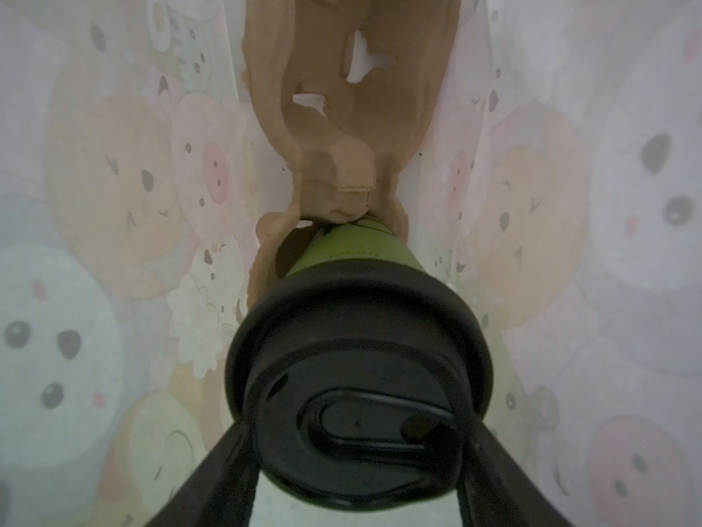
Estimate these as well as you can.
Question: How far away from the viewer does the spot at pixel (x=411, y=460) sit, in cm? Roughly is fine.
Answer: It's about 8cm away.

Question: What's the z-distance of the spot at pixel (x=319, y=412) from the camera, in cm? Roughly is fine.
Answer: 8cm.

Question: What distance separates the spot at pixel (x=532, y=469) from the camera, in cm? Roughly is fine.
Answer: Roughly 10cm.

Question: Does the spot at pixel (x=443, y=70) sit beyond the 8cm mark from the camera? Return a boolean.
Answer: true

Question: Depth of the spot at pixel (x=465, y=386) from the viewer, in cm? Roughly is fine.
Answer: Roughly 8cm.

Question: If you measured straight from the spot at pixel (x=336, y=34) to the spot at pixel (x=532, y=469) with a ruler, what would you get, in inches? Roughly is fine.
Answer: approx 8in

